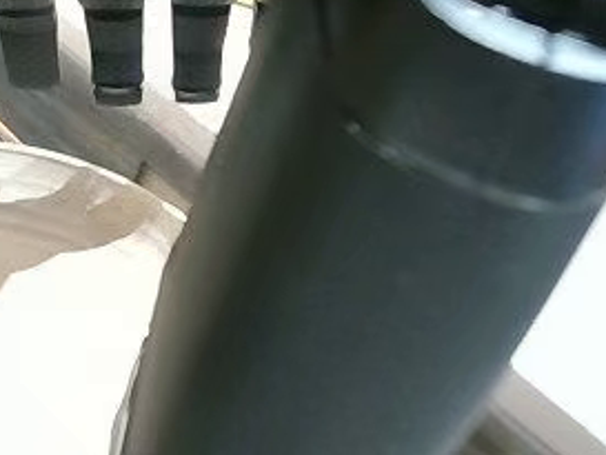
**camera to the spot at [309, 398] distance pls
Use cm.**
~7.2 centimetres

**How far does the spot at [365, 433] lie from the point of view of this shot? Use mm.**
~75 millimetres

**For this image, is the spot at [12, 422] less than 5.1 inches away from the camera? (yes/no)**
No

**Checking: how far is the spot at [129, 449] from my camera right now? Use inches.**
~3.6 inches

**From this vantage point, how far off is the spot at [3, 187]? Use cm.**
~19.0 centimetres

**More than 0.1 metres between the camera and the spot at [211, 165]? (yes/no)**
No

